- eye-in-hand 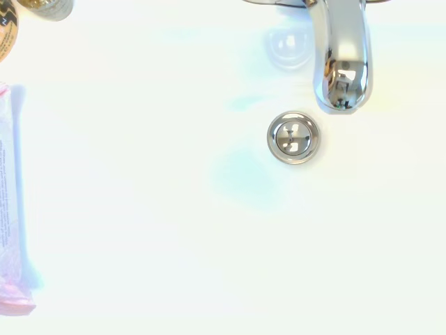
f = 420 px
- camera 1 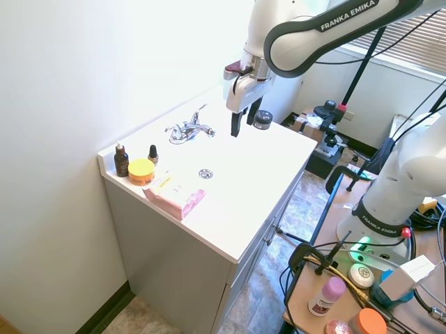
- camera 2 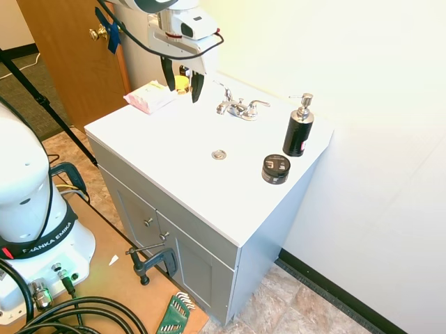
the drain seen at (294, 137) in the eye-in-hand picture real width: 0.057m
